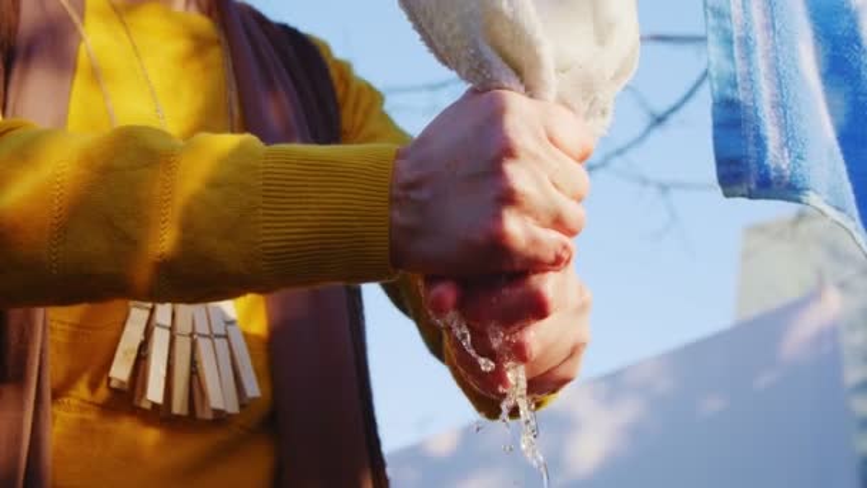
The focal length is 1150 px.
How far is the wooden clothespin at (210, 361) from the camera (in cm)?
101.1
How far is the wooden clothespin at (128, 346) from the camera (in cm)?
98.5
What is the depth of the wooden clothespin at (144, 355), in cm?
98.2
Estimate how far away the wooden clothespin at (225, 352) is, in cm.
102.6
